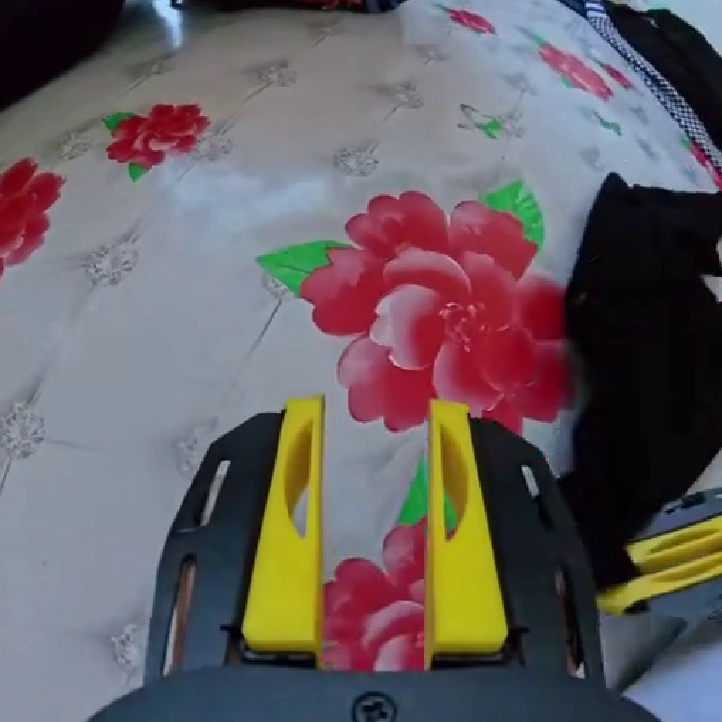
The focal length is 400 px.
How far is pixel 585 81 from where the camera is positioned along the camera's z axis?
21.69 inches

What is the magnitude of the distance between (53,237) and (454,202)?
34.4 cm

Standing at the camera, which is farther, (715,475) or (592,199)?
(592,199)

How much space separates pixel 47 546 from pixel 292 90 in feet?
1.466

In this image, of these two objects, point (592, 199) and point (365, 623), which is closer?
point (365, 623)

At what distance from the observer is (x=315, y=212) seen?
31.1 cm

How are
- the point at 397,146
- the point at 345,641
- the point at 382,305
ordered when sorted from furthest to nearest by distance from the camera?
the point at 397,146, the point at 382,305, the point at 345,641

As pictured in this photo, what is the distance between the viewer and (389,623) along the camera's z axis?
223 mm

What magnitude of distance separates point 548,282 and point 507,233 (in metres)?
0.059

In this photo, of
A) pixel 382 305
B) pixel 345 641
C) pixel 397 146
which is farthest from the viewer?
pixel 397 146

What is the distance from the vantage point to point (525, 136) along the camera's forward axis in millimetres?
418

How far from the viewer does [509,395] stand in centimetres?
29.2

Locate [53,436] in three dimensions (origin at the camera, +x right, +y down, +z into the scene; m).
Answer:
(-0.203, 0.044, 0.215)

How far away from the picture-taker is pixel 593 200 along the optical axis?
15.94 inches

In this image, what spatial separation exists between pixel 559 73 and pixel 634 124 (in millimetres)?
166

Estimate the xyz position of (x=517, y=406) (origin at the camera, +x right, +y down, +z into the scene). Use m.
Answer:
(0.119, 0.033, 0.290)

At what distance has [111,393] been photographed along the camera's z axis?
0.765ft

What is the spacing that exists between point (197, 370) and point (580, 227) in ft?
1.289

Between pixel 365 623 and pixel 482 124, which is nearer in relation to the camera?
pixel 365 623

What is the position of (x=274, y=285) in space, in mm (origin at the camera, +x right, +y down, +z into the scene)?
(-62, -54, 281)

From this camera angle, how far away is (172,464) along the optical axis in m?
0.227

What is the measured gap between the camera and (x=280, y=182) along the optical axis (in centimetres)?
31.5

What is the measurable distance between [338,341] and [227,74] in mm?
328
